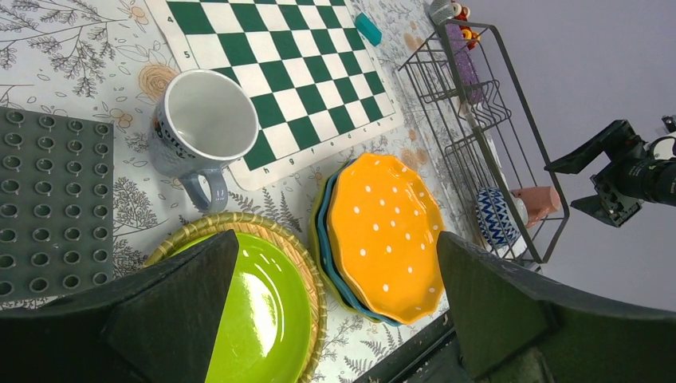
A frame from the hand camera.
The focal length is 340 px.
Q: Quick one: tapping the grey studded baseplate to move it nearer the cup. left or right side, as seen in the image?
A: left
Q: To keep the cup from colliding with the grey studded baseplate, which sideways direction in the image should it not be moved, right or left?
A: left
